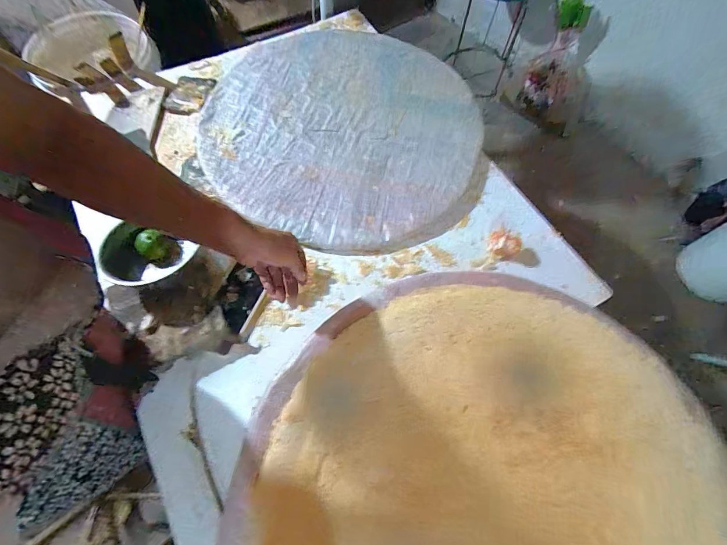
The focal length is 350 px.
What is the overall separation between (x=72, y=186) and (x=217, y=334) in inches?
11.40

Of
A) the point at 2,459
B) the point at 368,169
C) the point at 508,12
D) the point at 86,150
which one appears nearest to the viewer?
the point at 2,459

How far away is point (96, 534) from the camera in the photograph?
3.123 ft

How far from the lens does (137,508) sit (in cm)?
103.1

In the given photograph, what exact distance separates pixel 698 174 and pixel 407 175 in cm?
147.7

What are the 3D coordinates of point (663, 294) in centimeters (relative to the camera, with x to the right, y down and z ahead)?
(129.8, 9.7, 152.5)

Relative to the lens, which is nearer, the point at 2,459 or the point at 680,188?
the point at 2,459

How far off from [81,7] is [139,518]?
1479 mm

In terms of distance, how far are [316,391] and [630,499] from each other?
447mm

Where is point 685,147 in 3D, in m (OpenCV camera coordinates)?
(1.338, -0.520, 1.461)

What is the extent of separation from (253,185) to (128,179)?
1.104 feet

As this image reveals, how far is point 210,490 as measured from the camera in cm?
49.2

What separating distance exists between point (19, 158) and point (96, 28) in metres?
1.01

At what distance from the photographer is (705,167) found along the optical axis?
55.67 inches

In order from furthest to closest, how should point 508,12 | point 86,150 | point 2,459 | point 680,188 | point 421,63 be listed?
point 508,12 → point 680,188 → point 421,63 → point 86,150 → point 2,459

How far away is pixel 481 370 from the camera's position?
52.9 centimetres

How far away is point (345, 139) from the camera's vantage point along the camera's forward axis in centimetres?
74.6

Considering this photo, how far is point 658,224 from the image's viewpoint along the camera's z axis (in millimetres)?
1504

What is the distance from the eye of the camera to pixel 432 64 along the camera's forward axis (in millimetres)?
866

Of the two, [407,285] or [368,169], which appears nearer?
[407,285]

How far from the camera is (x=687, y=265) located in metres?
1.45

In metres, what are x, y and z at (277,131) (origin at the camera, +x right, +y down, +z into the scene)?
(-0.185, -0.305, 0.759)

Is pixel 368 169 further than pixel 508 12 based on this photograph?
No
